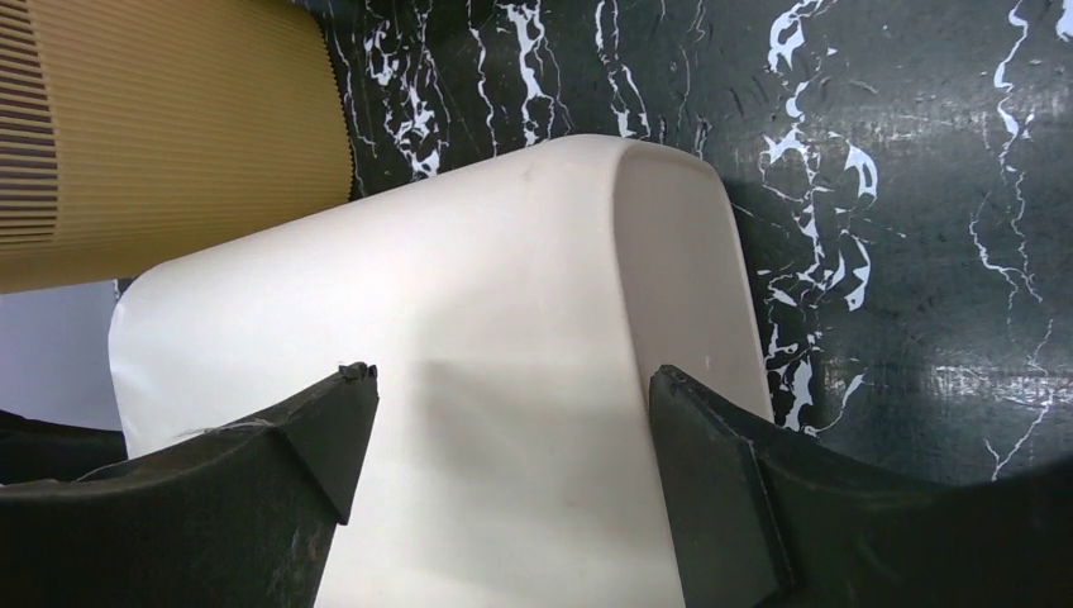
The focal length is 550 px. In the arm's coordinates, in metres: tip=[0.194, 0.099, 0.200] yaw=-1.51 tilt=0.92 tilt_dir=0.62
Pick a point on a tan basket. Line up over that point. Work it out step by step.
Tan basket: pixel (172, 127)
Going straight down, the gripper lands at: (515, 372)
Offset right in the image ≈ -0.287 m
Offset up in the image ≈ 0.106 m
Image right, in the arm's axes = (cos(yaw), sin(yaw)) = (cos(-1.51), sin(-1.51)) = (0.061, -0.998)
Image up, in the arm's axes = (-sin(yaw), cos(yaw)) = (0.998, 0.061)
Move = offset right * image right + offset up * image up = -0.287 * (0.061, -0.998) + 0.106 * (0.998, 0.061) = (0.088, 0.293) m
Target = tip + move = (0.194, 0.099) + (0.088, 0.293) = (0.282, 0.392) m
Distance to move = sqrt(0.088^2 + 0.293^2) = 0.306 m
Lined up already (within 0.02 m)? 0.306 >= 0.02, so no
